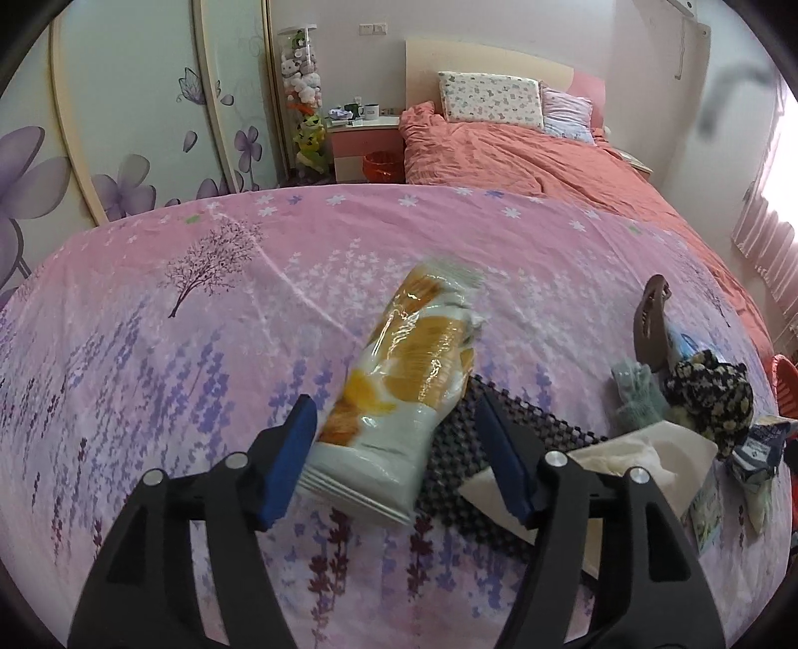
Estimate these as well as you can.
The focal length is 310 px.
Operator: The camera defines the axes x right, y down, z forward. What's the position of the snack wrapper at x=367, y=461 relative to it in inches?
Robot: (-0.4, 1.9, 4.0)
